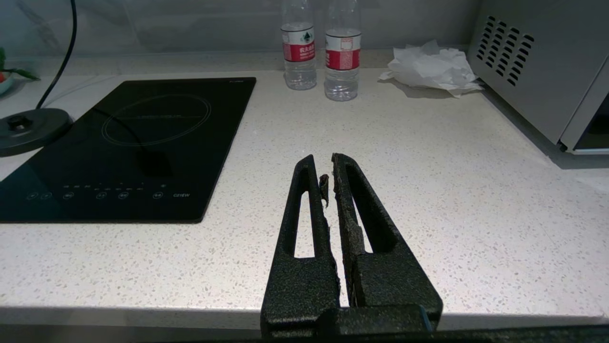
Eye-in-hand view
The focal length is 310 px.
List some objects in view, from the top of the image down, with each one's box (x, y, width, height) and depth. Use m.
clear plastic water bottle: [281, 0, 35, 90], 0.555 m
clear plastic water bottle: [324, 0, 37, 101], 0.510 m
gray microwave oven: [468, 0, 141, 154], 0.416 m
crumpled white tissue: [379, 40, 104, 58], 0.598 m
black induction cooktop: [0, 78, 255, 144], 0.463 m

